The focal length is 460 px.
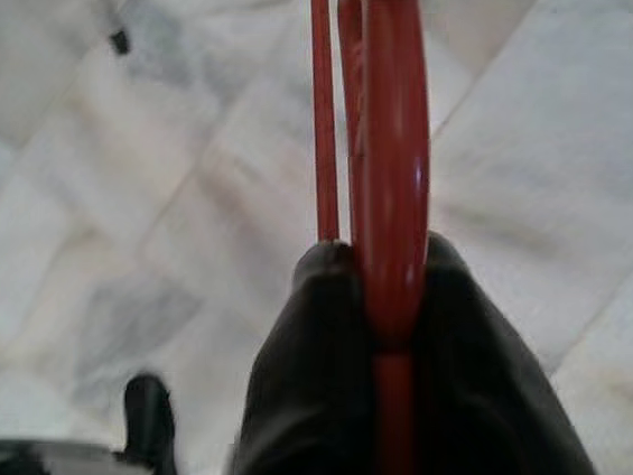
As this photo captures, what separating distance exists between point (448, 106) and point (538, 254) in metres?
0.25

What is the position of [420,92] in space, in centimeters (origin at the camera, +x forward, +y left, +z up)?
(6.5, -1.5, 2.0)

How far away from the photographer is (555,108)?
67.3cm

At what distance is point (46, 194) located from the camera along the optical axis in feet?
2.45

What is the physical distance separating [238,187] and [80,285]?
0.30m

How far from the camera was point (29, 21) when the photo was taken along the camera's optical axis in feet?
2.72

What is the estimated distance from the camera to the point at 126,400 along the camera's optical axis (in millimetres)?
566

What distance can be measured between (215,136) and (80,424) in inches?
19.48

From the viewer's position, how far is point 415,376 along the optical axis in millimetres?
64

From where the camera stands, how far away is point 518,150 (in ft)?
2.20

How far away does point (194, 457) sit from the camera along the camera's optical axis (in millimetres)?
665

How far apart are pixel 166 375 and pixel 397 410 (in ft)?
2.25

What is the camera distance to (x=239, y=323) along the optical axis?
2.205ft

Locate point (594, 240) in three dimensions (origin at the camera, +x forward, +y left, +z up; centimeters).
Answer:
(65.6, -39.8, -0.4)

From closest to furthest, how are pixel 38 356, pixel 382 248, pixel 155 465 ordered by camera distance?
pixel 382 248 < pixel 155 465 < pixel 38 356

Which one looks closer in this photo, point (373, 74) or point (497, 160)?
point (373, 74)

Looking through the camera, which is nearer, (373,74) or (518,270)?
(373,74)

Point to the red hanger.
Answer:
[390, 147]
